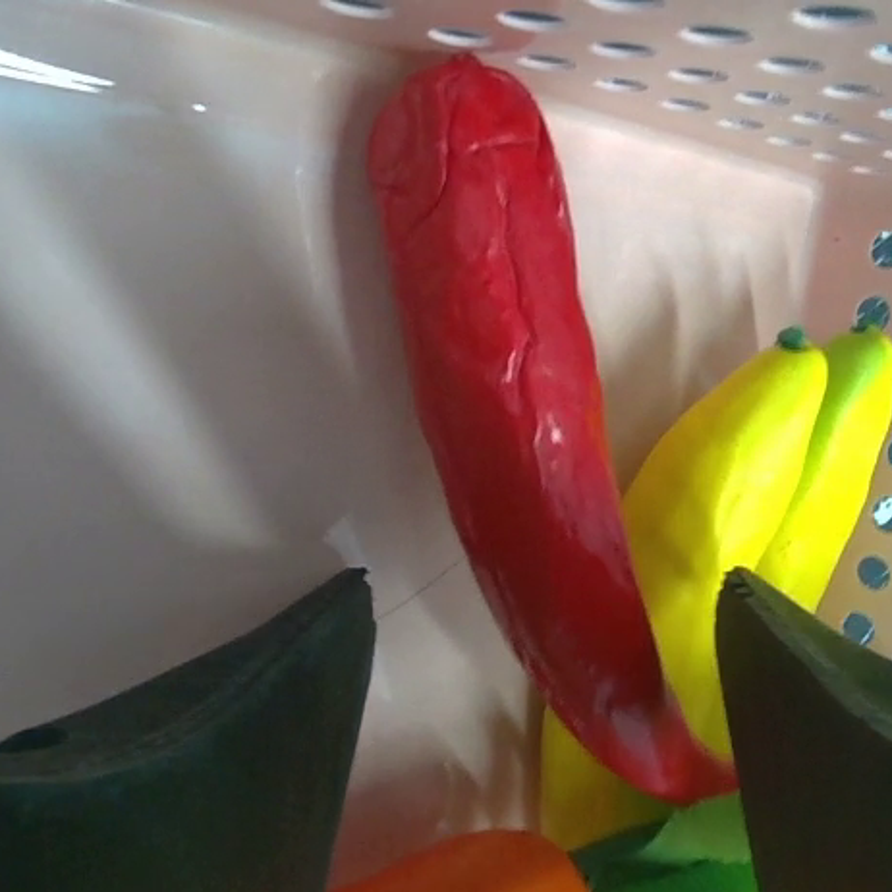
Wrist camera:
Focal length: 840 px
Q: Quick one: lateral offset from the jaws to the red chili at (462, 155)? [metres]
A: left: 0.010
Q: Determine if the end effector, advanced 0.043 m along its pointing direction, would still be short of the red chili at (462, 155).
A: No.
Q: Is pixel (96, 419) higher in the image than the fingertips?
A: Yes.
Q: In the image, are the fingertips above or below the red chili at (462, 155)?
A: Below.
